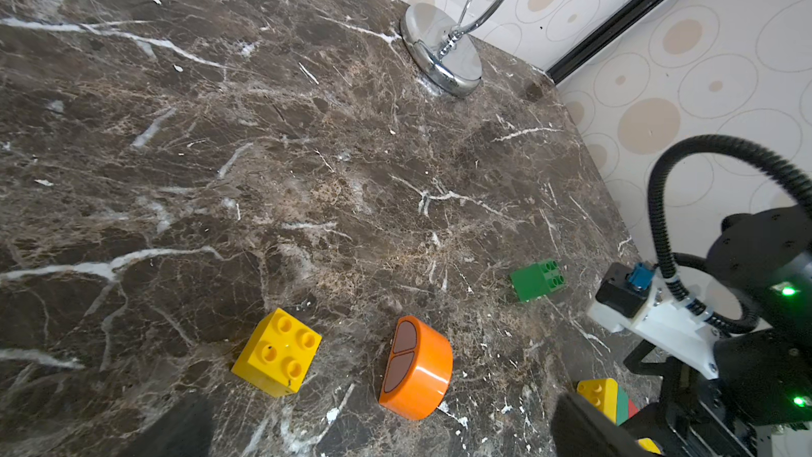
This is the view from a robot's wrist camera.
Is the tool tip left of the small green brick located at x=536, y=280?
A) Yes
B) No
A

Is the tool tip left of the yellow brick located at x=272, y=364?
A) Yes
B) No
B

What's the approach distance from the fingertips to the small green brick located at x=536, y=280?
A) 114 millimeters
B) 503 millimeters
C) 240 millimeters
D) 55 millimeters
C

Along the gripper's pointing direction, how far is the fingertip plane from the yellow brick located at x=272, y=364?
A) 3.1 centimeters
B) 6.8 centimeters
B

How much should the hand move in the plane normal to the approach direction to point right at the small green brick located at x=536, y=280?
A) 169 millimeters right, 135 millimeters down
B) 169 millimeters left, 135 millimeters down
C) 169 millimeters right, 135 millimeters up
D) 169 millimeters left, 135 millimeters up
A

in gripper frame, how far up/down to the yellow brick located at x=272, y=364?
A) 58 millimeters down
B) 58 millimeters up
A

